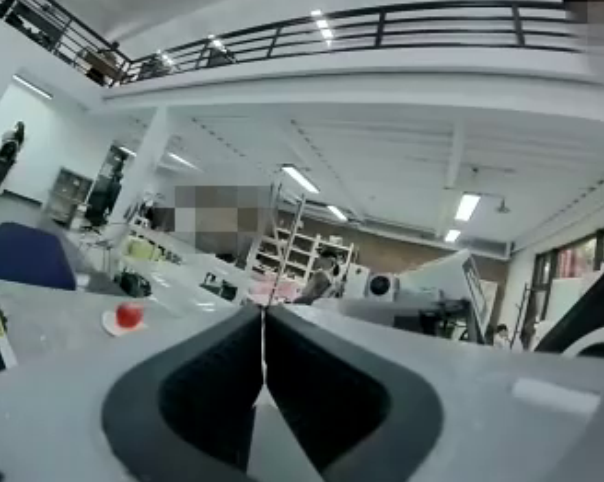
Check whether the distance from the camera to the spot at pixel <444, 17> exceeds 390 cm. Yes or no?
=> No.
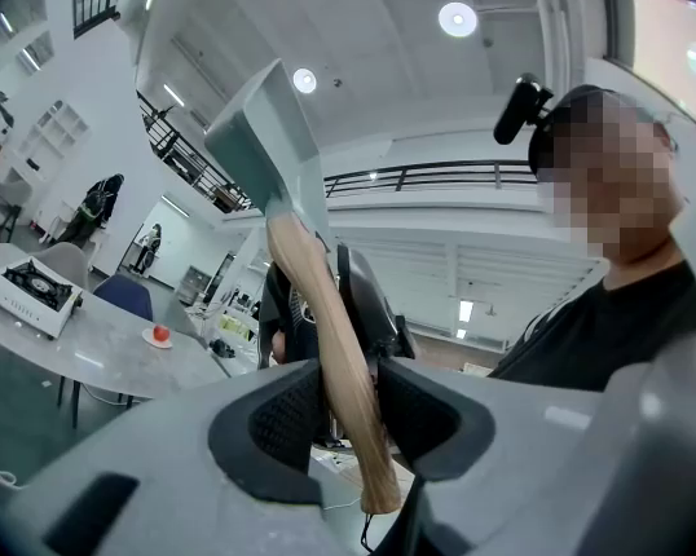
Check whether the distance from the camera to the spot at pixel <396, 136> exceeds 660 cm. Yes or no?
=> No.
